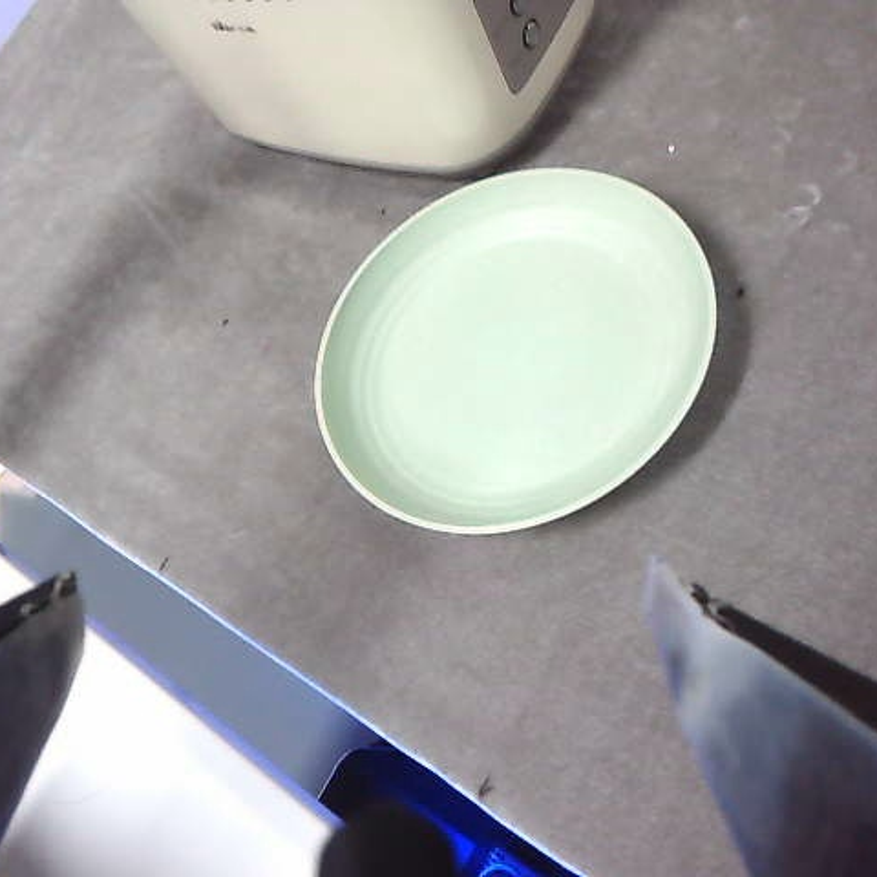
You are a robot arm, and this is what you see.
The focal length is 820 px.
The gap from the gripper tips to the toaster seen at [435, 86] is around 340 millimeters.
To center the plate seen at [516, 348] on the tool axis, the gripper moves 72 millimeters right and 36 millimeters down.
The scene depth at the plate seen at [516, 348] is 413 millimeters.
